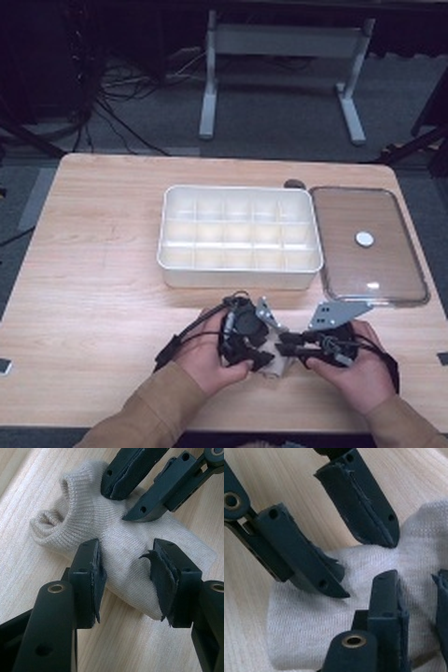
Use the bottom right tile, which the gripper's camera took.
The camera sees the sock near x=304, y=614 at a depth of 10 cm.
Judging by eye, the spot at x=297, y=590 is 11 cm from the camera.
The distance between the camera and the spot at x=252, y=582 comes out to 16 cm.
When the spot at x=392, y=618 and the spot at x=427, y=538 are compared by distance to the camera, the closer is the spot at x=392, y=618.
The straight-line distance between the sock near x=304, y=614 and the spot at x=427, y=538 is 5 cm.
